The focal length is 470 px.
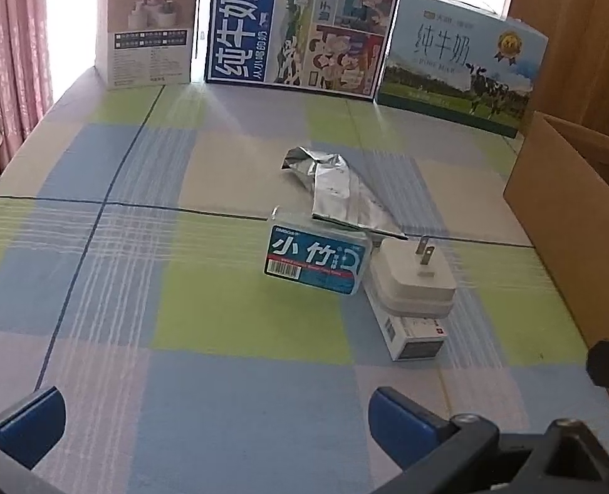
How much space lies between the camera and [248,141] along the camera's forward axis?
0.555 metres

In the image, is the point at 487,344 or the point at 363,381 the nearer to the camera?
the point at 363,381

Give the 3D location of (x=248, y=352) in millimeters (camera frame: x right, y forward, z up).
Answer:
(-38, 316, -73)

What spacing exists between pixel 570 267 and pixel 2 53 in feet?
5.381

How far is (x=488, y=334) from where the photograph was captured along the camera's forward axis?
38.0 centimetres

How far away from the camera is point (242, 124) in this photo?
58.7 cm

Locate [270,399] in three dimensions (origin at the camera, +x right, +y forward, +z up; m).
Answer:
(-0.020, 0.290, -0.098)

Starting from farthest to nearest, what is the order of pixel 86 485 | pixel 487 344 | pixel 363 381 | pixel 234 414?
pixel 487 344 > pixel 363 381 > pixel 234 414 > pixel 86 485

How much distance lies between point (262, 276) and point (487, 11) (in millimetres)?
605

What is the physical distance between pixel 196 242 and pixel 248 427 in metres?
0.181

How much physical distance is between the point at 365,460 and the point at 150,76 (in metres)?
0.583

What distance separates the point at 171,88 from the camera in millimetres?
641

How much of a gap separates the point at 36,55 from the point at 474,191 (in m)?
1.455

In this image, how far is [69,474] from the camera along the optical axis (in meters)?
0.217

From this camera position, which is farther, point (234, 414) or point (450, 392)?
point (450, 392)

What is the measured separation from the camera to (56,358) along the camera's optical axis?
0.904ft

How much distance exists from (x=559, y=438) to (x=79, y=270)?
350mm

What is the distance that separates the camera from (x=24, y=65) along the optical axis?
1314 millimetres

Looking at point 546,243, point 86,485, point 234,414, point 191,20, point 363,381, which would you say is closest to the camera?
point 86,485

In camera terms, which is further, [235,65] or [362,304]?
[235,65]

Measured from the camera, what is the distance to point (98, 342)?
294mm

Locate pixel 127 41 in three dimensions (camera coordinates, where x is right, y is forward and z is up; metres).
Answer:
(-0.233, 0.574, 0.292)

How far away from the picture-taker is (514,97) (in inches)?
27.92
